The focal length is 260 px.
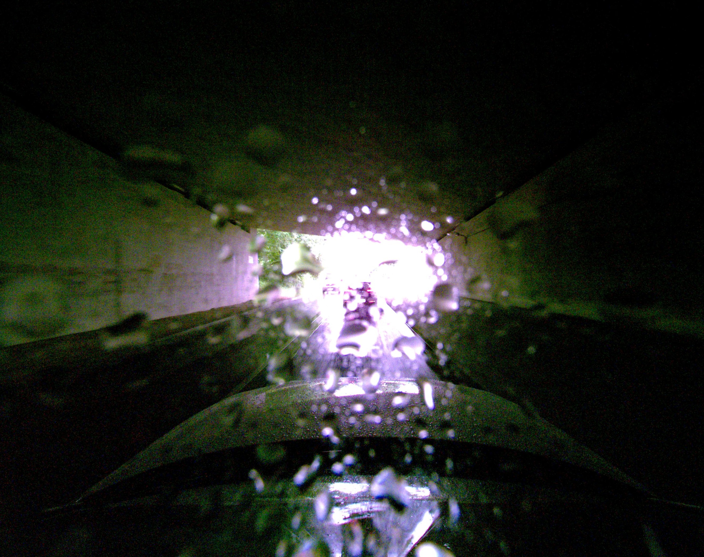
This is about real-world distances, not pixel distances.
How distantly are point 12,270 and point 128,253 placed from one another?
2.93 metres

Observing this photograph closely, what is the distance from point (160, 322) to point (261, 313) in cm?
374

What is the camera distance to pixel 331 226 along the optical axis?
18.4 m

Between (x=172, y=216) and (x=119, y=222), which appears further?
(x=172, y=216)

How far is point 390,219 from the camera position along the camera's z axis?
16661mm

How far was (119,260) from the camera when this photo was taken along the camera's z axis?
8.20 m

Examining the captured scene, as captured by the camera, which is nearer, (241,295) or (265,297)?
(241,295)

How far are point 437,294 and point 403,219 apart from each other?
20.2ft

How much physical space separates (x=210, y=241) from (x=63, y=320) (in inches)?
288

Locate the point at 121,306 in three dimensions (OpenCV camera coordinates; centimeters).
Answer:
(-735, 92, 823)

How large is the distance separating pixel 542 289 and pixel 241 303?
15.1 m

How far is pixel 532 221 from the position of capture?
9852mm

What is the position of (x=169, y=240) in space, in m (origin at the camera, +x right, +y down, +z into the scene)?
(-7.43, -1.42, 10.46)

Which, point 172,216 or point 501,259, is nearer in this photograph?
point 172,216

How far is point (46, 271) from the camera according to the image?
6.27 m

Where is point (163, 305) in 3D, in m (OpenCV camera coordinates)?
(-7.36, 1.07, 10.04)

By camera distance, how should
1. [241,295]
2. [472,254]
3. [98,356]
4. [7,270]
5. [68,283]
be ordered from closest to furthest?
[98,356] → [7,270] → [68,283] → [472,254] → [241,295]

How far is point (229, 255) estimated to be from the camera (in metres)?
15.2

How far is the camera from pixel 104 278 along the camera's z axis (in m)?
7.71

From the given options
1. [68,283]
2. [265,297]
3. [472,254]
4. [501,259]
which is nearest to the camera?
[68,283]

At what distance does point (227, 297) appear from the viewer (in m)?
14.8

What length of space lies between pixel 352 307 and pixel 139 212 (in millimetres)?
8791

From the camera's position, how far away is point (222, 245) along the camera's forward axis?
572 inches
